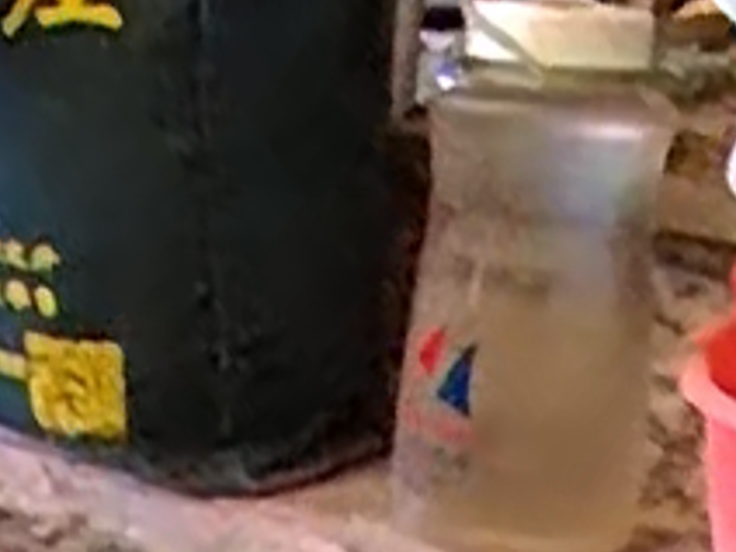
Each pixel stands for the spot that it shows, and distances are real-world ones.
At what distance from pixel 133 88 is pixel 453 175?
0.128 meters

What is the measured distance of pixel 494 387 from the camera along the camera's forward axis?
696 millimetres

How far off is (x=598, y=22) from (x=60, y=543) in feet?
0.994

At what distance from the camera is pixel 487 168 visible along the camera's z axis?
70.4cm

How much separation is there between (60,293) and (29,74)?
85 millimetres

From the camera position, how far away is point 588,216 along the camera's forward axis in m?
0.705

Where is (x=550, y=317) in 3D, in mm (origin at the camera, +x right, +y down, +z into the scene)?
(65, 15, 705)

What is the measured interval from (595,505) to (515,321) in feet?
0.295

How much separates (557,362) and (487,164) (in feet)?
0.249

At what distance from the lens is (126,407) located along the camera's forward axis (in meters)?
0.777

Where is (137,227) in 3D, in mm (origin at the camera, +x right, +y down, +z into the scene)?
(-90, -19, 773)

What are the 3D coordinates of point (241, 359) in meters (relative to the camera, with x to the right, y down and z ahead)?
(-0.051, 0.033, 0.790)

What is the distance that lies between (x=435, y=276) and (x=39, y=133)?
0.174 meters

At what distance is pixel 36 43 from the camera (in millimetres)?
754

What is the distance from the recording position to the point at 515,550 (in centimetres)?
71.9

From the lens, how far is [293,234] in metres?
0.792

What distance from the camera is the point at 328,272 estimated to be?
803 millimetres

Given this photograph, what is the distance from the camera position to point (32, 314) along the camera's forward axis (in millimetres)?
790
